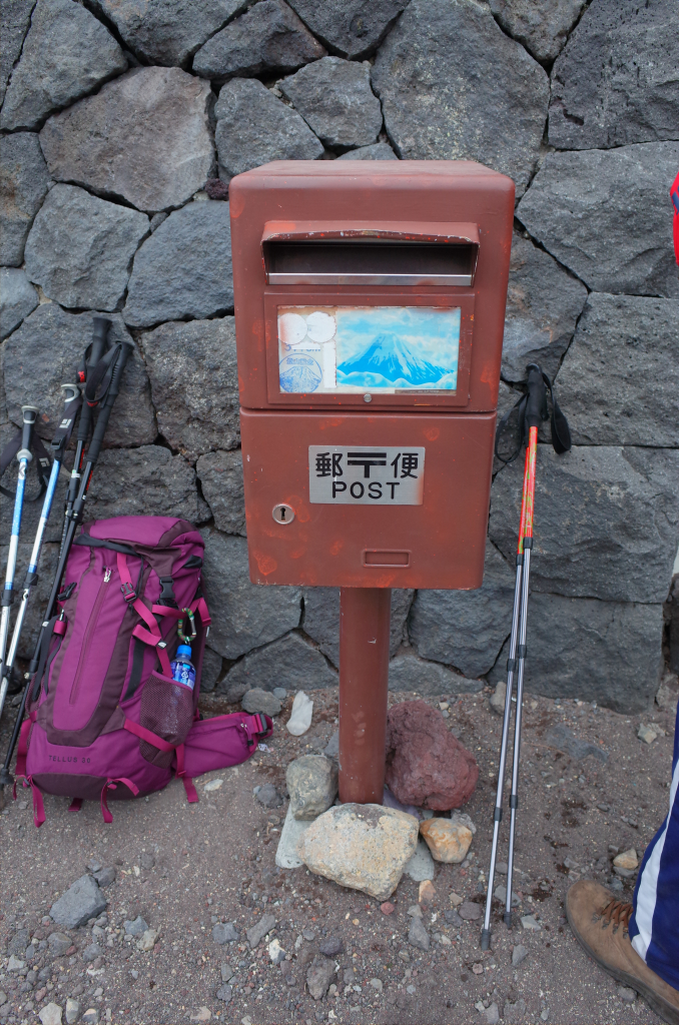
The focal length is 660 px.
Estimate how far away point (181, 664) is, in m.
2.369
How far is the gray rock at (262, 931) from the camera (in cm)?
184.1
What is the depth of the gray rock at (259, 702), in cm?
266.2
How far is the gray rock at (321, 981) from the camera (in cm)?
170.7
